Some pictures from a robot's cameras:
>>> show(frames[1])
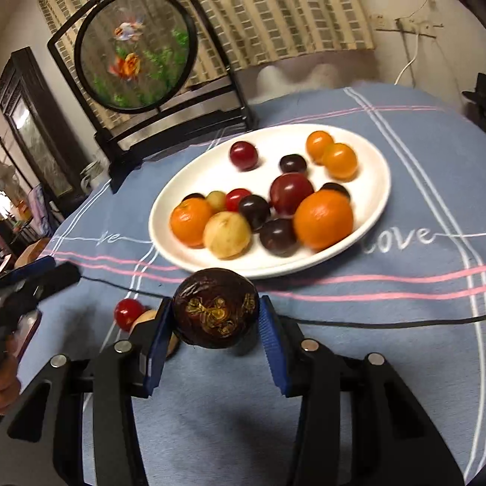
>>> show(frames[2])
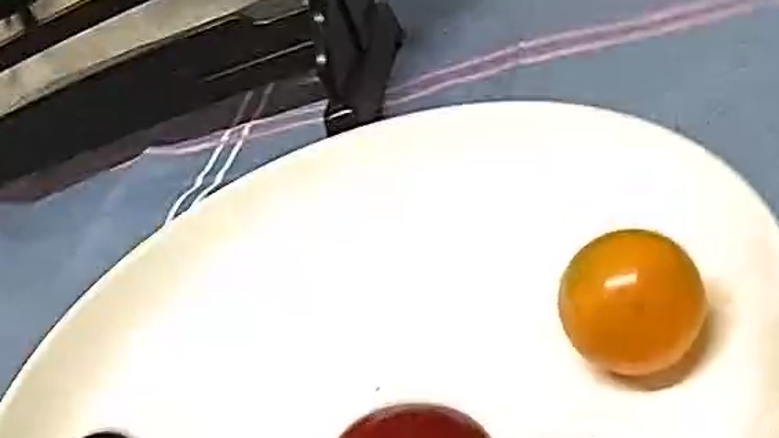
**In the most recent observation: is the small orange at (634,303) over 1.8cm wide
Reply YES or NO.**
YES

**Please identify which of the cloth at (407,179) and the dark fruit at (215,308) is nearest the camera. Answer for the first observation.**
Going with the dark fruit.

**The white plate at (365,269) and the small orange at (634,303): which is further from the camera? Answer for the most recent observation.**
The white plate sits farther back.

